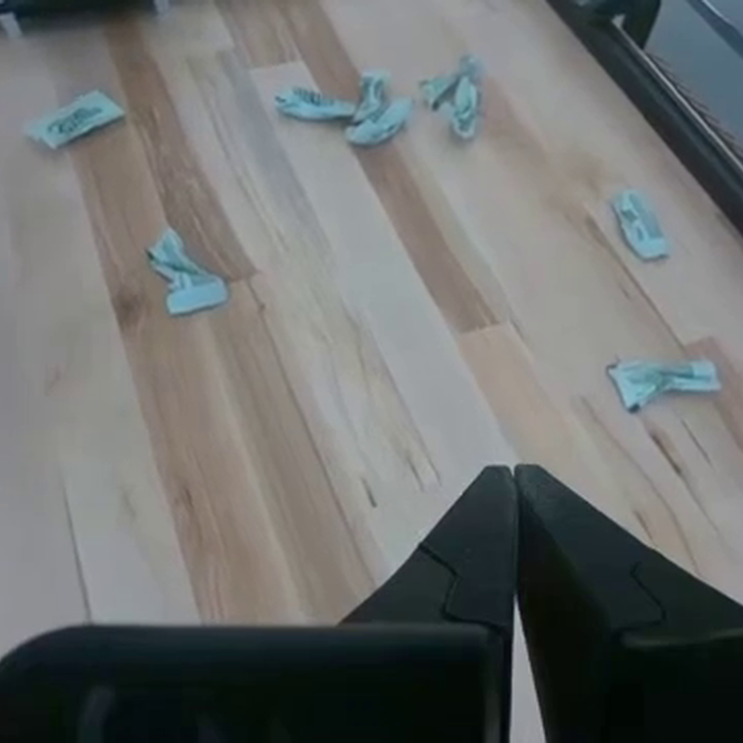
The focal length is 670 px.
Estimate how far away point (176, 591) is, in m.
0.31
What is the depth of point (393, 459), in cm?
35.4
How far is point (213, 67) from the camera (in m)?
0.49
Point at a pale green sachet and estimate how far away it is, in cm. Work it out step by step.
Pixel: (81, 116)
Edges: (33, 138), (112, 101)
Size in the image = √((112 - 33)² + (138 - 101)²) = 87 px
Physical size ≈ 5.6 cm
Distance from the camera = focal length · physical size / size in the image = 670 · 5.6 / 87 = 43.1 cm
